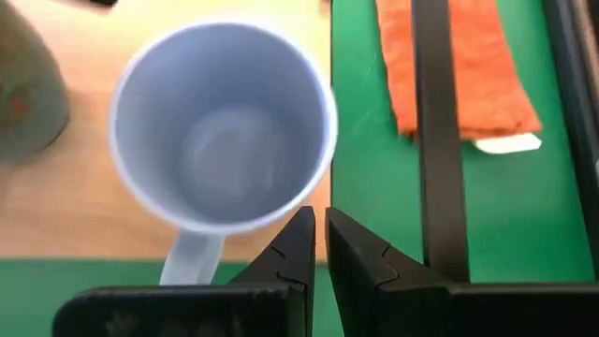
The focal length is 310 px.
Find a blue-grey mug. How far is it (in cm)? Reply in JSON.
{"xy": [223, 131], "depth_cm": 16.6}
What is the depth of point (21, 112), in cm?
14.4
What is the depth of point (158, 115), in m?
0.136
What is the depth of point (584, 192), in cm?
27.5
